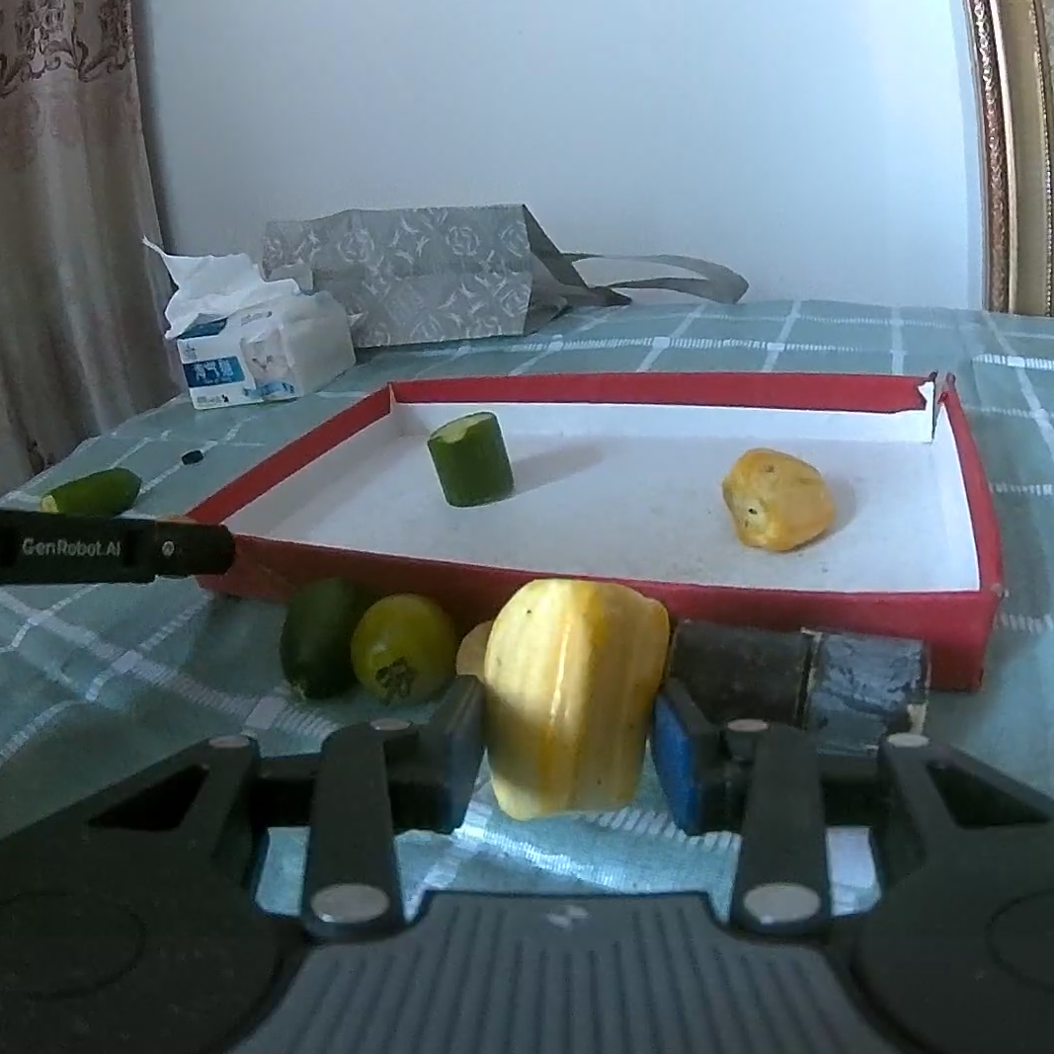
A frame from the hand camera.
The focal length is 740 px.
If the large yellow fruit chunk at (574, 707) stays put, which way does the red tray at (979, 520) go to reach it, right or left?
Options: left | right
left
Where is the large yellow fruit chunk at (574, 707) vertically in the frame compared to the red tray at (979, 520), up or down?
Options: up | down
down
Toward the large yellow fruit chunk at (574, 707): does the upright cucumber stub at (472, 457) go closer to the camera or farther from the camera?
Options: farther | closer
closer
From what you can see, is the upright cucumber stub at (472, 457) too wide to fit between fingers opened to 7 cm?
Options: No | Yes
No
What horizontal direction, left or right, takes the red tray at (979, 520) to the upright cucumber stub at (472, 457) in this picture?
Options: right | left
left
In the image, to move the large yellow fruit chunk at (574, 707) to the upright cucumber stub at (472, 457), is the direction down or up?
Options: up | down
up
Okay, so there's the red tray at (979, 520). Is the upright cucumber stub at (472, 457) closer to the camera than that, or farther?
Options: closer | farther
farther
